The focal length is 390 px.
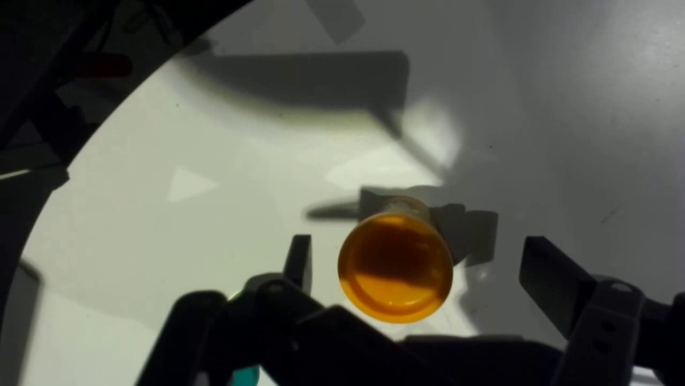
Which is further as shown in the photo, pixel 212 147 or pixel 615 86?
pixel 212 147

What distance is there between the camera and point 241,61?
217mm

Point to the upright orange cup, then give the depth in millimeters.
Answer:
(394,268), 177 millimeters

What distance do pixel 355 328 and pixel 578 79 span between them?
0.165 meters

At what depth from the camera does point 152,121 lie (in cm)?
24.0

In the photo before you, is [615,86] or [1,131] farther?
[1,131]

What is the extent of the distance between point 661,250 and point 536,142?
8.3 cm

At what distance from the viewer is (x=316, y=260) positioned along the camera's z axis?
243mm

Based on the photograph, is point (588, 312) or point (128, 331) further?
point (128, 331)

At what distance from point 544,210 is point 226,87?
18.6 cm

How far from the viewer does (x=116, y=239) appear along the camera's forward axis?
273 mm

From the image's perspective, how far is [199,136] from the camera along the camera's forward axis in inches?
9.29

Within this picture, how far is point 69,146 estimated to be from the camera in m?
0.259

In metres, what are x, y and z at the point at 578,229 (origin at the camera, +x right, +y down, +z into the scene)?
(0.121, 0.018, 0.203)

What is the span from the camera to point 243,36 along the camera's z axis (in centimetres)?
21.2

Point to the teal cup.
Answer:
(245,376)

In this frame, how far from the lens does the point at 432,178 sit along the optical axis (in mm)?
212

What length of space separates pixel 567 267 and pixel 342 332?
84 millimetres

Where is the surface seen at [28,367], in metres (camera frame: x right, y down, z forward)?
(-0.271, 0.147, 0.336)
